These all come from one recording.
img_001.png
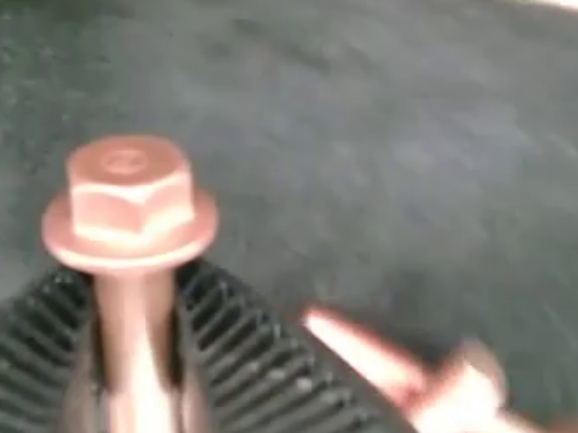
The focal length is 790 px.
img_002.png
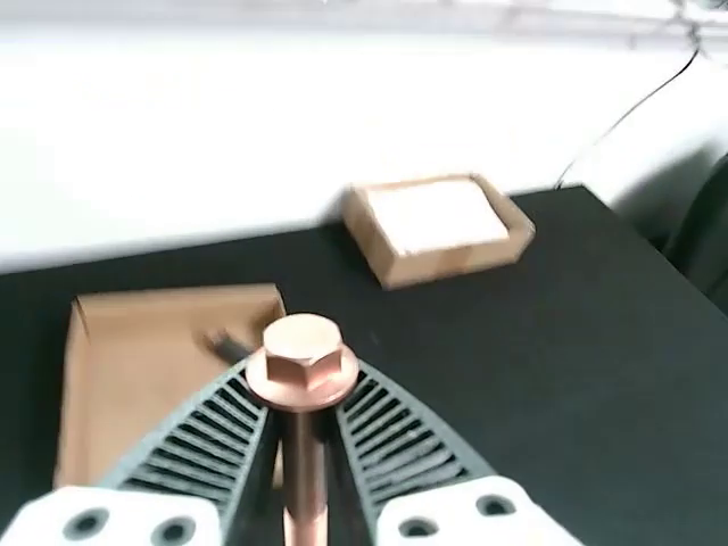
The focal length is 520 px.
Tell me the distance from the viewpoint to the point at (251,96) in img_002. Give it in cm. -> 47.2 centimeters
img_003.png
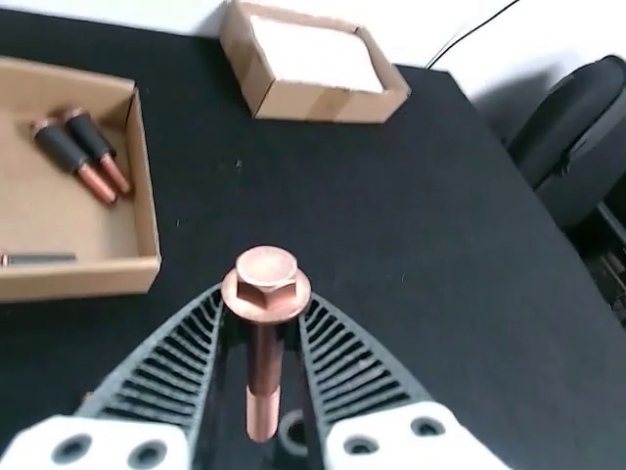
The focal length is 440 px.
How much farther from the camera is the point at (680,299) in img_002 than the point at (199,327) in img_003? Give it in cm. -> 55.3 centimeters
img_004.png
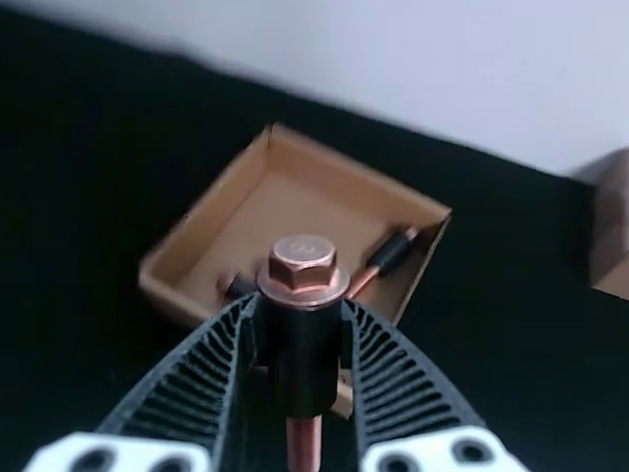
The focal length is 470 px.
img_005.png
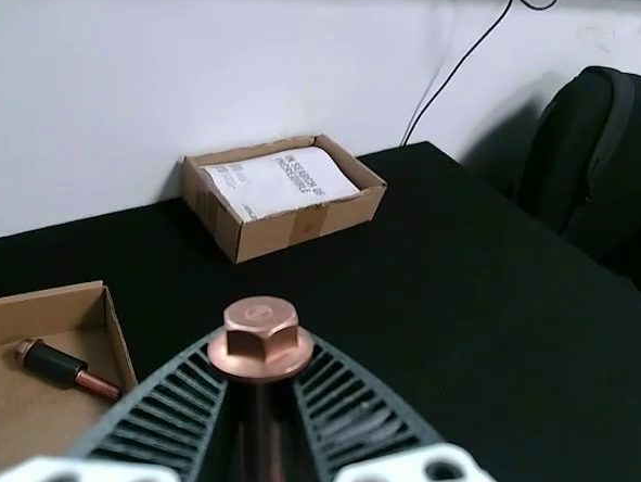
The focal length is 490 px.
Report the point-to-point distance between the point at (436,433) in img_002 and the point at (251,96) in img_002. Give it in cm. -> 43.4 centimeters
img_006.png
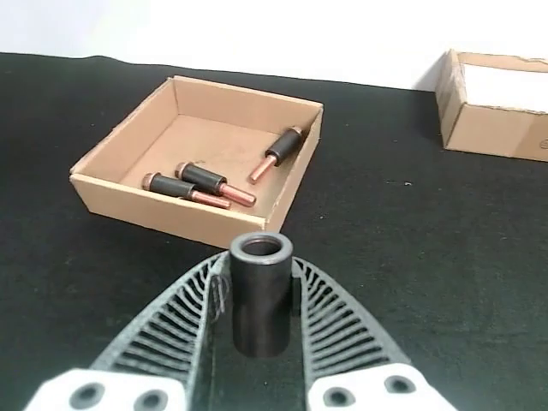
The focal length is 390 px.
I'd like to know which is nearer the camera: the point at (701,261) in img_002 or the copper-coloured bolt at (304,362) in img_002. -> The copper-coloured bolt at (304,362) in img_002
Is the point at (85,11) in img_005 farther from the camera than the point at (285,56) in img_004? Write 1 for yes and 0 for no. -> 0
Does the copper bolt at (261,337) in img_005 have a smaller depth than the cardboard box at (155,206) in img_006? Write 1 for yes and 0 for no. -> 1
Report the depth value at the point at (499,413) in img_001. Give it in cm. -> 16.2 centimeters
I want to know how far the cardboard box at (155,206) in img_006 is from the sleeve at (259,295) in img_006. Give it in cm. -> 18.9 centimeters
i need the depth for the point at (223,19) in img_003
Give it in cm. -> 46.0 centimeters
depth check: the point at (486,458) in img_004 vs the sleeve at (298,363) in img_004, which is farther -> The sleeve at (298,363) in img_004
